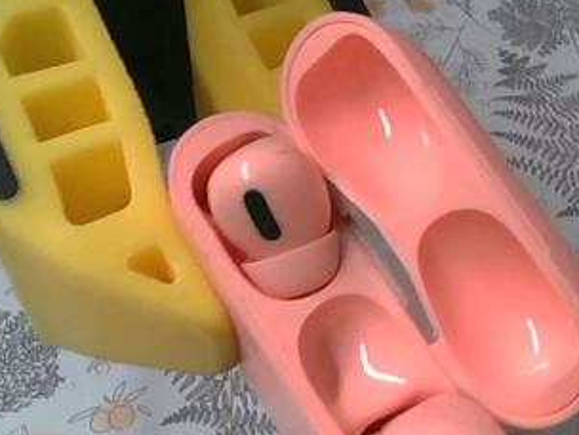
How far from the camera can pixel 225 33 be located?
0.393ft

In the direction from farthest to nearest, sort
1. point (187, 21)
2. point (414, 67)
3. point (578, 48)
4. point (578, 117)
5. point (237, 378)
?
1. point (578, 48)
2. point (578, 117)
3. point (237, 378)
4. point (187, 21)
5. point (414, 67)

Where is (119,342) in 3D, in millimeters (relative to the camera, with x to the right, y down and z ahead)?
(-25, 19, 112)

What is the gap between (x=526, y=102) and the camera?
17.70 inches

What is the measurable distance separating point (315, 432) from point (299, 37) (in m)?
0.052

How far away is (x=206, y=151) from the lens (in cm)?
10.6

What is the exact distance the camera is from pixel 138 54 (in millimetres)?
161

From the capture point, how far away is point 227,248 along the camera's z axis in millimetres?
101

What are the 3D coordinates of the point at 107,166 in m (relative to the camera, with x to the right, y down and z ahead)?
(-0.026, -0.007, 0.110)

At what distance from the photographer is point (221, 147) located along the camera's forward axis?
10.7 centimetres

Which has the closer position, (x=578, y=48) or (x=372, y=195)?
(x=372, y=195)

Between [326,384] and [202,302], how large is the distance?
20 mm

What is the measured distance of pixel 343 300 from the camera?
0.101 meters

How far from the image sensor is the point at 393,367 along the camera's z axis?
0.099m

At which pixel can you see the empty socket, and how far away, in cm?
(364, 359), 10.0 cm

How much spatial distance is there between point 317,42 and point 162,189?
0.030m

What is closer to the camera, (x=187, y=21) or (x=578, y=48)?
(x=187, y=21)

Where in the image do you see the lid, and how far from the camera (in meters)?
(492, 226), 0.089 meters
